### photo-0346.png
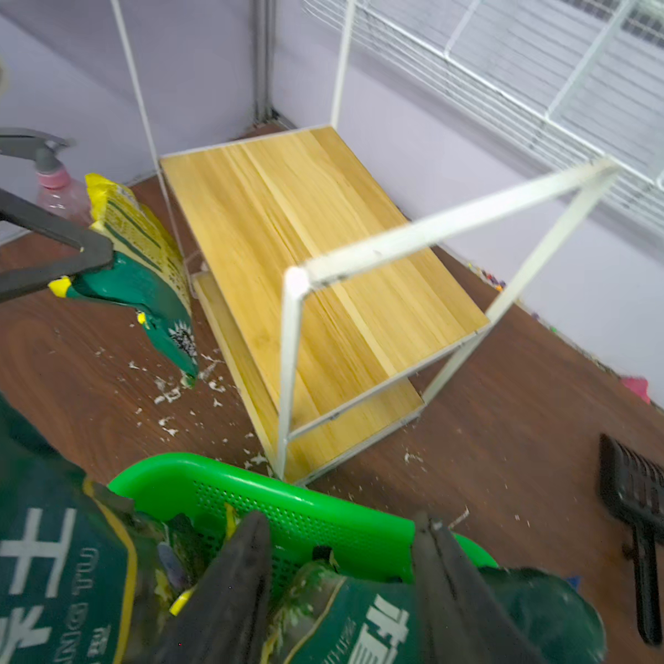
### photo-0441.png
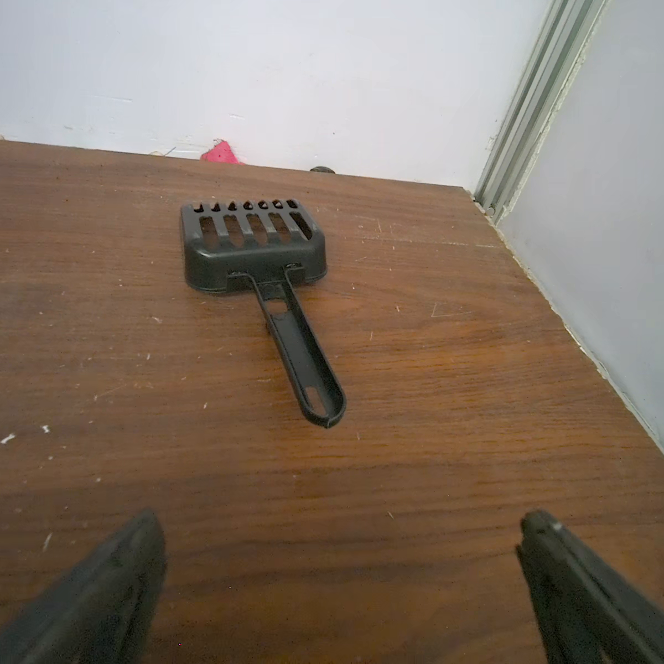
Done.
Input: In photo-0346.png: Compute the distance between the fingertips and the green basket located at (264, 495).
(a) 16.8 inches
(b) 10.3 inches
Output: (b)
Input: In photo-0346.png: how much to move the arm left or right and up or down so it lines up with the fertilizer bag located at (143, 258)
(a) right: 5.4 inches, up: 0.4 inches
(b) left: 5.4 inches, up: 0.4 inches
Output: (b)
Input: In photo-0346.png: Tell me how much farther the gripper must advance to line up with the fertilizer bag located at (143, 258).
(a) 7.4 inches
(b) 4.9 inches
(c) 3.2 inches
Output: (a)
